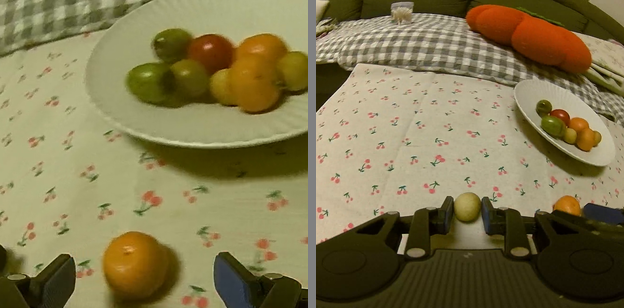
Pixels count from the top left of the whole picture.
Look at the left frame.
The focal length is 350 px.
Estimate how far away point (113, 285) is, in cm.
17.2
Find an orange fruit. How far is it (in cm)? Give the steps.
Position in the image: (136, 265)
Endpoints: (135, 231), (135, 299)
Apparent size = 299 - 231 = 68 px
True size: about 3.5 cm
Depth = focal length * true size / apparent size = 350 * 3.5 / 68 = 18.0 cm
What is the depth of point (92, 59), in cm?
26.2
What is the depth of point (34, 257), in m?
0.212
